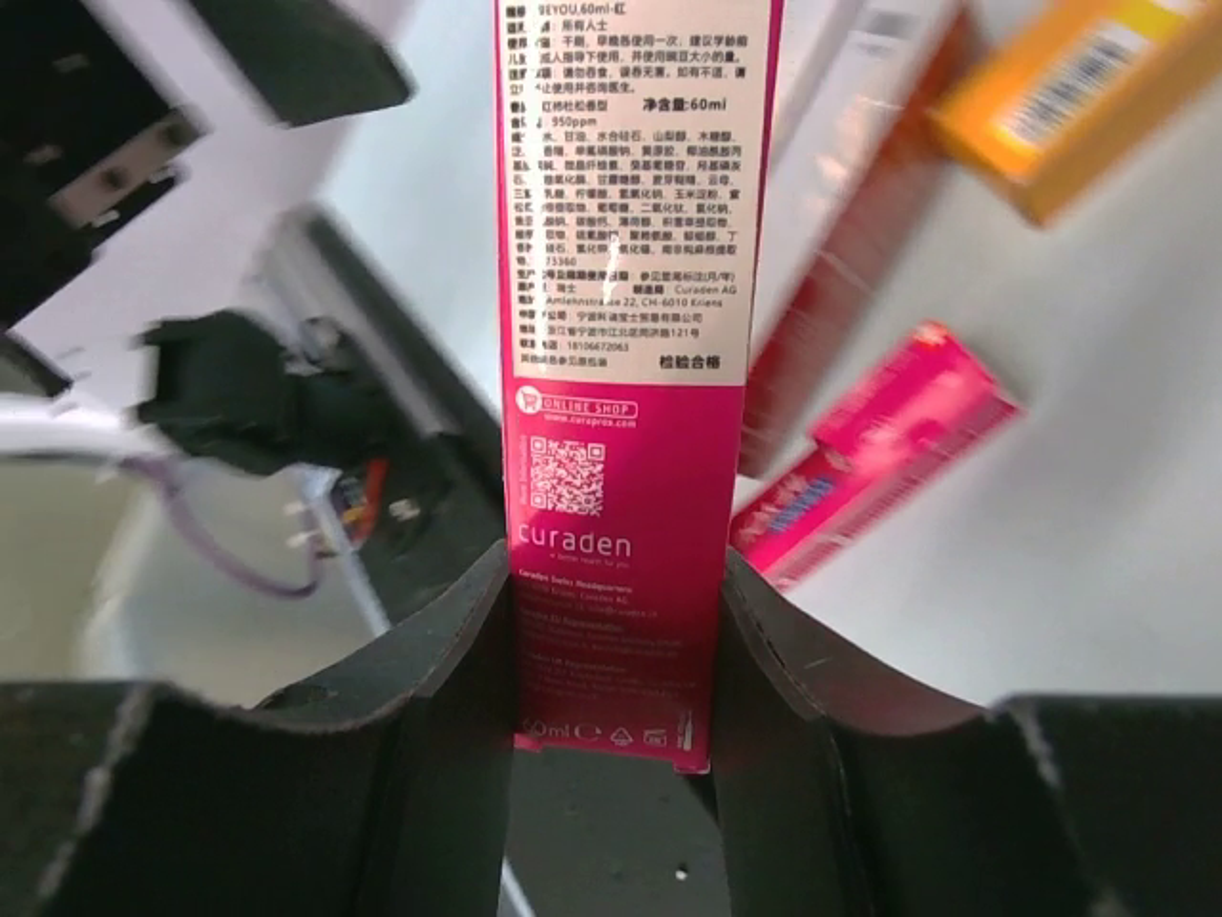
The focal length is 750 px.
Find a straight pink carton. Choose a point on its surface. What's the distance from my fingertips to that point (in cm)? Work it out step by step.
Where the fingertips would meet: pixel (613, 547), depth: about 14.9 cm
Straight pink carton: pixel (634, 104), depth: about 9.5 cm
Ahead = object depth - fingertip depth = 9.5 - 14.9 = -5.4 cm
Right of the fingertips: about 0.3 cm
Down from the fingertips: about -6.3 cm
Distance = sqrt(ahead^2 + right^2 + down^2) = sqrt((-5.4)^2 + 0.3^2 + (-6.3)^2) = 8.3 cm
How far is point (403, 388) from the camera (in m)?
0.53
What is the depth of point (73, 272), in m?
0.19
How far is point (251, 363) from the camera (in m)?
0.44
